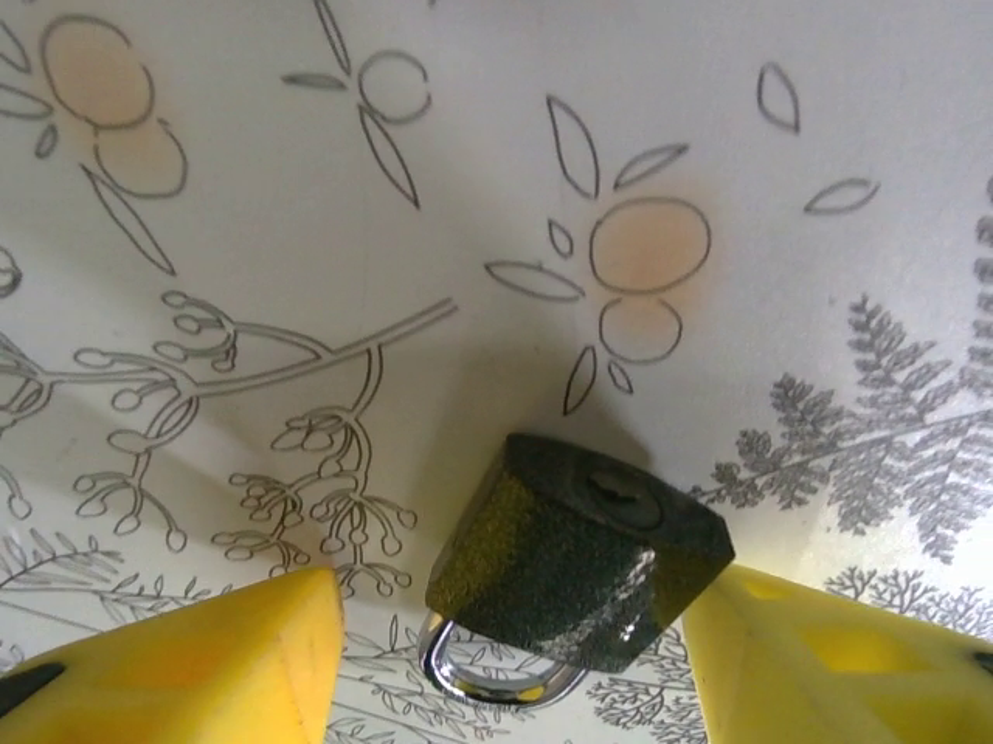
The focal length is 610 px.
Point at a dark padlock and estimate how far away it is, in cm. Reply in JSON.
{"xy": [574, 557], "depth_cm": 7.2}
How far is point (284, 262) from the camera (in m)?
0.07
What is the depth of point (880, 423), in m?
0.07
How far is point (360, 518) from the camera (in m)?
0.09
